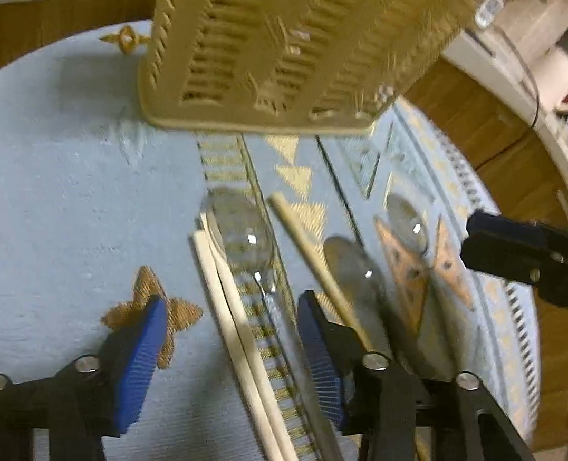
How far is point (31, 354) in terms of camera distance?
3.78 inches

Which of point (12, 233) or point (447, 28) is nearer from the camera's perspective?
point (12, 233)

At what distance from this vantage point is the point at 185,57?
138 millimetres

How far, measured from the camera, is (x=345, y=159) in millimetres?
235

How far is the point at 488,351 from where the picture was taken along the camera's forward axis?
22.9 cm

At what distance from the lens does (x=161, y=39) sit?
0.427 ft

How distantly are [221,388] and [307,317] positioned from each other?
5.6 centimetres

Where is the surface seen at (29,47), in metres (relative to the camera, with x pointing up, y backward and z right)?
(0.173, -0.196, -0.229)

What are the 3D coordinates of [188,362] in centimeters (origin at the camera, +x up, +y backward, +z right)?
(-5.8, -12.8, -4.0)

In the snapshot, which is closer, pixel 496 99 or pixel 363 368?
pixel 363 368

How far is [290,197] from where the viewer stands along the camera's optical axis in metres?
0.194

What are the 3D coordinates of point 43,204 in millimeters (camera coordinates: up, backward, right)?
(12, -124, -114)

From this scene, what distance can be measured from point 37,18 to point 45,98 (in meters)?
0.129

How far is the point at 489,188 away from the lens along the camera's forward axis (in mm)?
851

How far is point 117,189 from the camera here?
146mm

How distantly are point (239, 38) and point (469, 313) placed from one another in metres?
0.258

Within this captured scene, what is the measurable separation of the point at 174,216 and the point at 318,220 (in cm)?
8.6

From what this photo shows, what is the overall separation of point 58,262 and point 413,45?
0.764 feet

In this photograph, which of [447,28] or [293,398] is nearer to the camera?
[293,398]

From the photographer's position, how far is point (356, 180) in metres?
0.230

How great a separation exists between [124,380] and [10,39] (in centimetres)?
31.5

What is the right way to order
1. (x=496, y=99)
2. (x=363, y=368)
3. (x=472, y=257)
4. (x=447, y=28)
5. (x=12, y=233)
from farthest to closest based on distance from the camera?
1. (x=496, y=99)
2. (x=447, y=28)
3. (x=472, y=257)
4. (x=12, y=233)
5. (x=363, y=368)

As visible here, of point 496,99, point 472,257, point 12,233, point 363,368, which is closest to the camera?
point 363,368
